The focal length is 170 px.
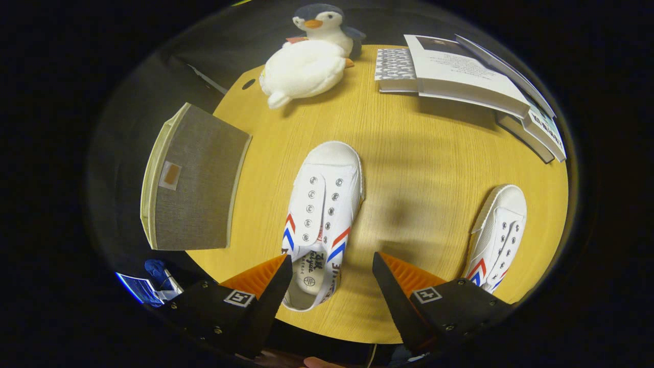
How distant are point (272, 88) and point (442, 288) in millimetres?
369

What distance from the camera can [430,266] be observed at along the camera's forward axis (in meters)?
0.173

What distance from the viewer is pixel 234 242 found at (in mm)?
279

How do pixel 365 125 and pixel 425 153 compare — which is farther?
pixel 365 125

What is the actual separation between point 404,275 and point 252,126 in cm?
40.8

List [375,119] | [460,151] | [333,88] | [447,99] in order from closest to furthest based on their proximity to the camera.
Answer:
1. [447,99]
2. [460,151]
3. [375,119]
4. [333,88]

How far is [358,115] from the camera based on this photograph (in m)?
0.250

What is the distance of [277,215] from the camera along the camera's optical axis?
258 millimetres

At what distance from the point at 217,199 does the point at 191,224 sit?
76 mm

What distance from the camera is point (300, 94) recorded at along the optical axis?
0.792 ft

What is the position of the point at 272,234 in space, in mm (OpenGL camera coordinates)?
(-97, -82, -254)

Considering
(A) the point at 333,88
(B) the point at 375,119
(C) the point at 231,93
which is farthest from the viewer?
(C) the point at 231,93

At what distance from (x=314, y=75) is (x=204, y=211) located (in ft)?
1.036

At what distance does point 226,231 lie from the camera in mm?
276

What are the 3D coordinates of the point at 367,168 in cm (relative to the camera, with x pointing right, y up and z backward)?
(4.9, 3.5, -22.8)

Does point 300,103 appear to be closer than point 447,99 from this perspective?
No

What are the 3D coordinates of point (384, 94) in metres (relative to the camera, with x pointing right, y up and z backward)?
(0.094, 0.198, -0.244)

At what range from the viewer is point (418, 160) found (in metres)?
0.208

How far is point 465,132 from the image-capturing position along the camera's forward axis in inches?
7.40

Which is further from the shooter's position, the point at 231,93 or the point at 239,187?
the point at 231,93

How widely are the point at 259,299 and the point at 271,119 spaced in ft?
1.180

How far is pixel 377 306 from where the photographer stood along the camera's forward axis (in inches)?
7.04

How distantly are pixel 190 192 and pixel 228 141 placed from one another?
5.16 inches
